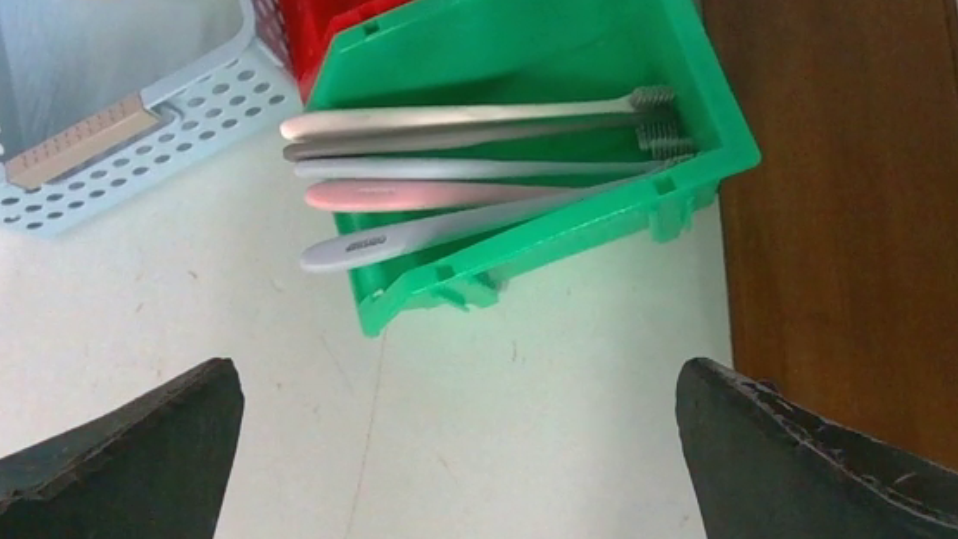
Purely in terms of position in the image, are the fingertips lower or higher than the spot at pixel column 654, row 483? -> Higher
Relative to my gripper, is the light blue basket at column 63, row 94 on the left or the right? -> Left
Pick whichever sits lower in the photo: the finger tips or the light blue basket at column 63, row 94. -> The finger tips
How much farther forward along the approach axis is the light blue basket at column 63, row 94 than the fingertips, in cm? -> ~30.1 cm
